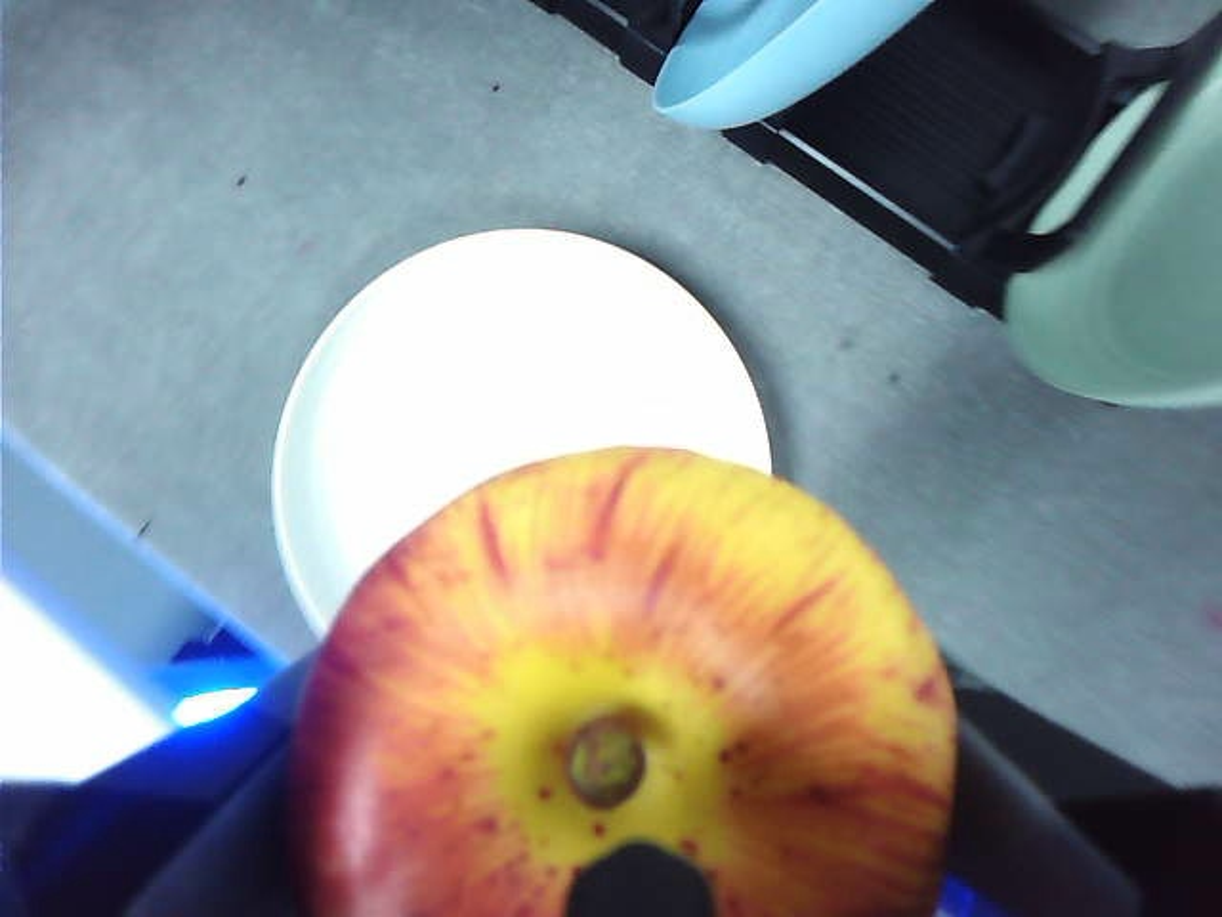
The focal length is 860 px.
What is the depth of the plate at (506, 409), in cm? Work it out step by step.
Real size ≈ 19.1 cm
Edge pixels: (272, 479), (713, 318)
Apparent size = sqrt((713 - 272)^2 + (479 - 318)^2) = 469 px
Depth = focal length * real size / apparent size = 860 * 19.1 / 469 = 35.0 cm
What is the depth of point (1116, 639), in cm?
35.5
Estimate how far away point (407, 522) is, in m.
0.37
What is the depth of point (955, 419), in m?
0.37
